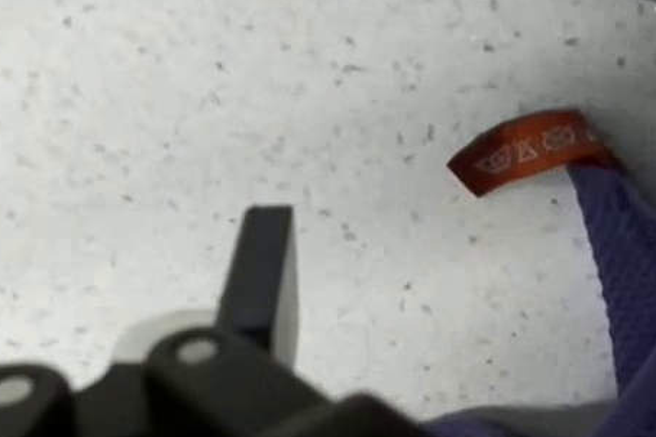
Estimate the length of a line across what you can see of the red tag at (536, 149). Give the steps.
Actual span: about 3.5 cm
Edges: (447, 163), (602, 139)
Span in the image = sqrt((602 - 447)^2 + (163 - 139)^2) = 157 px
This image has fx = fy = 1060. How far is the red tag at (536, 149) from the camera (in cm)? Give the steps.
Distance from the camera = focal length * actual span / span in the image = 1060 * 3.5 / 157 = 23.6 cm
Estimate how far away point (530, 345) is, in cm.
26.8
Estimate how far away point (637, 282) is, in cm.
23.6
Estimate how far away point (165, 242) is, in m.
0.252
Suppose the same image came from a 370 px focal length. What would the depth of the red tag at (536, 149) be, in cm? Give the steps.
Distance from the camera = focal length * actual span / span in the image = 370 * 3.5 / 157 = 8.2 cm
